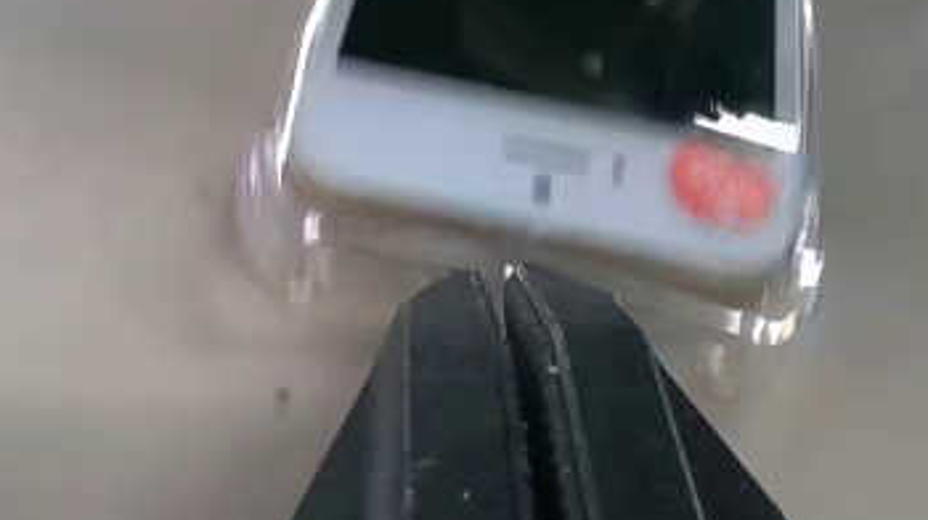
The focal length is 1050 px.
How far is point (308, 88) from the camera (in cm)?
11.0
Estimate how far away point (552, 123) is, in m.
0.11
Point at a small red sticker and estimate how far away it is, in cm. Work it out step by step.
Location: (719, 184)
Endpoints: (670, 169), (771, 209)
Size in the image = sqrt((771 - 670)**2 + (209 - 169)**2) = 109 px
Physical size ~ 1.1 cm
Distance = focal length * physical size / size in the image = 1050 * 1.1 / 109 = 10.6 cm
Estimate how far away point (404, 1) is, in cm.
11.7
